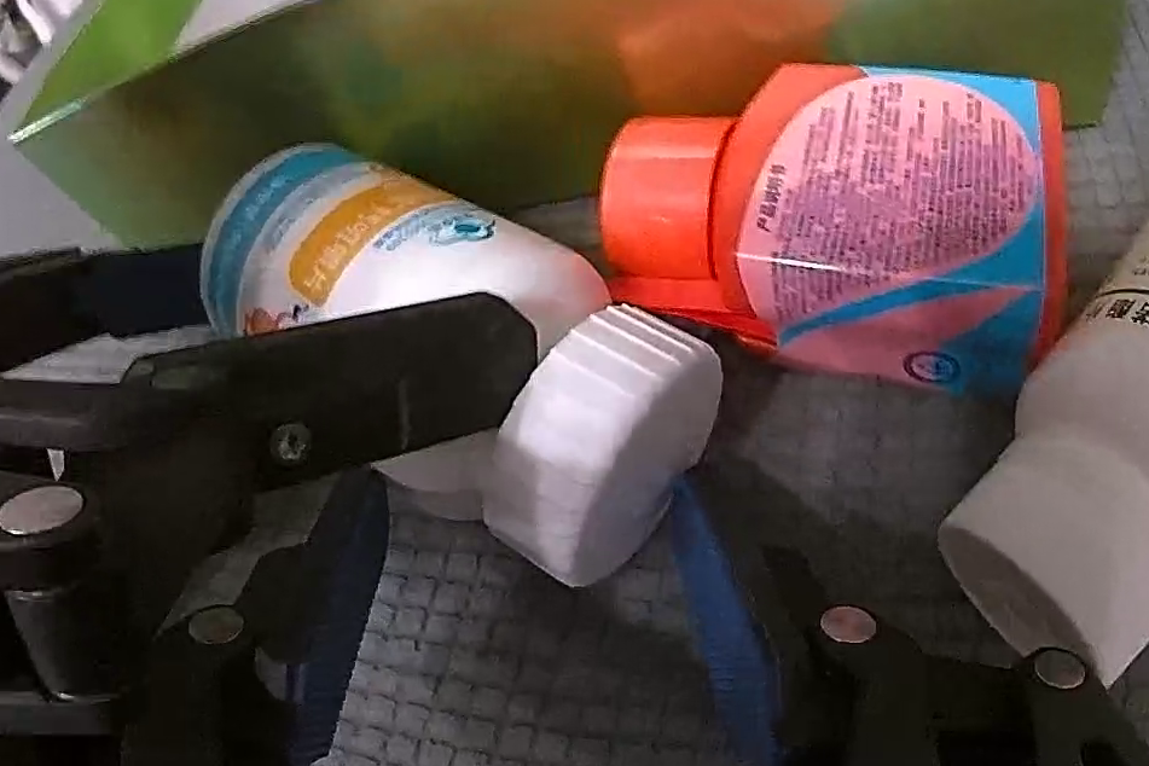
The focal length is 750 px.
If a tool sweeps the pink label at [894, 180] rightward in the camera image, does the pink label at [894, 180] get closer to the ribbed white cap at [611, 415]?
no

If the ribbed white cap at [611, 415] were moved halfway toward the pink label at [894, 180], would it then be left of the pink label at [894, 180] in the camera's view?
yes

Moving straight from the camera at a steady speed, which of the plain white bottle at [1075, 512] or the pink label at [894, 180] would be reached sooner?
the plain white bottle

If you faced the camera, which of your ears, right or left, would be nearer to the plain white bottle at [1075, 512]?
left

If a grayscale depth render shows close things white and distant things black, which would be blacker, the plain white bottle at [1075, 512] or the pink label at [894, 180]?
the pink label

